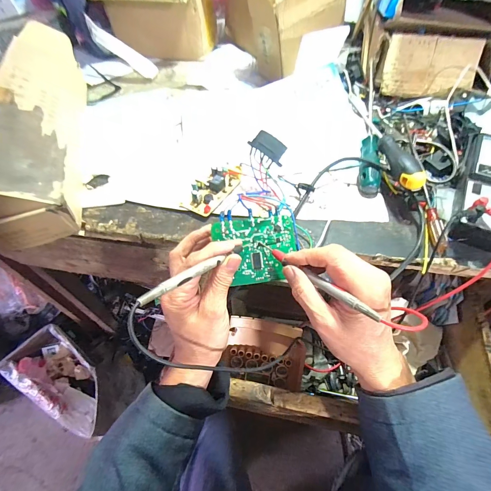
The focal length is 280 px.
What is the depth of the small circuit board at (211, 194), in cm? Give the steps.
Edge pixels: (240, 166), (194, 213)
Real size ≈ 9.4 cm
Size in pixels = √((240 - 194)² + (213 - 166)²) = 66 px
Distance from the camera = focal length · real size / size in pixels = 280 · 9.4 / 66 = 39.9 cm
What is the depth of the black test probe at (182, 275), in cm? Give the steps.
Edge pixels: (136, 303), (242, 247)
Real size ≈ 11.3 cm
Size in pixels = √((242 - 136)² + (303 - 247)²) = 120 px
Distance from the camera = focal length · real size / size in pixels = 280 · 11.3 / 120 = 26.4 cm
